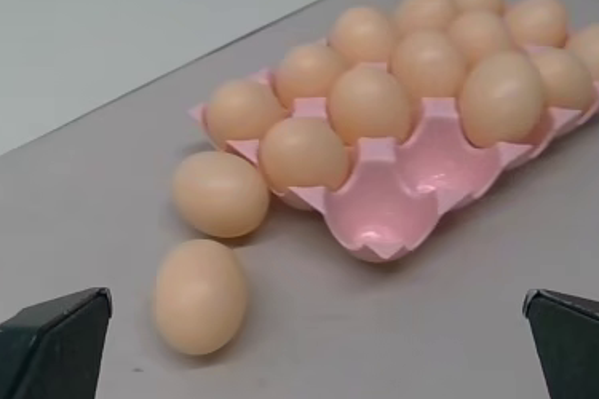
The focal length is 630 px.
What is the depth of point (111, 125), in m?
0.359
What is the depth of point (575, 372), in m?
0.090
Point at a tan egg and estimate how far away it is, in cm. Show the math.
Position in the image: (366, 104)
Opposite edges: (327, 107), (409, 102)
Span in pixels = √((409 − 327)² + (107 − 102)²) = 82 px
Actual span ≈ 3.9 cm
Depth = focal length × actual span ÷ span in pixels = 630 × 3.9 ÷ 82 = 30.0 cm
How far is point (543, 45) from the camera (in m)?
0.360
